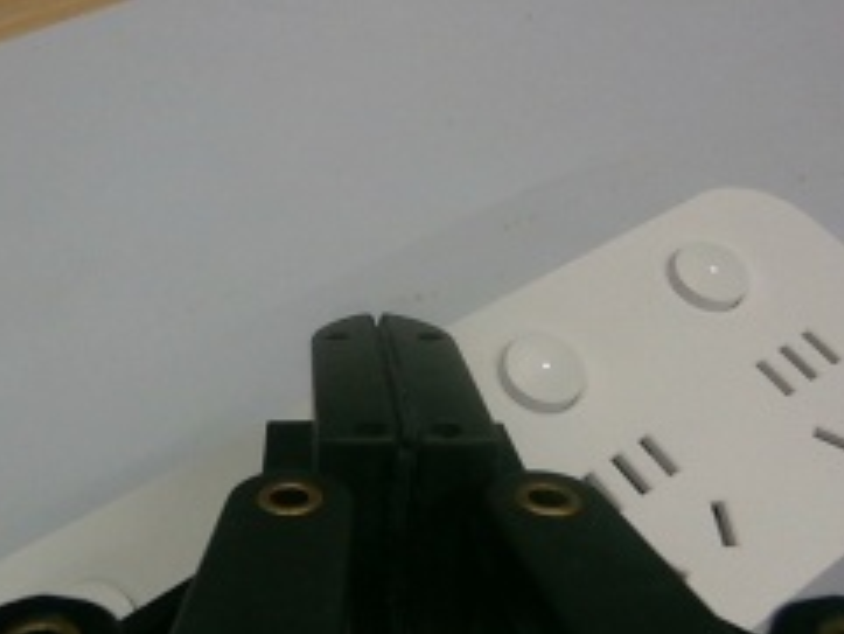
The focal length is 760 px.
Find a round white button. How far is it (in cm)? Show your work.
Pixel: (705, 267)
Endpoints: (670, 276), (747, 276)
Apparent size = 747 − 670 = 77 px
Physical size ≈ 1.5 cm
Depth = focal length × physical size ÷ apparent size = 760 × 1.5 ÷ 77 = 14.8 cm
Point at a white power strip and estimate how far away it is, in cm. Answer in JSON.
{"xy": [712, 373], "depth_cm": 13.6}
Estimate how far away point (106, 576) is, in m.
0.112
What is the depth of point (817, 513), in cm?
12.3
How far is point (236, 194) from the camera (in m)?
0.194
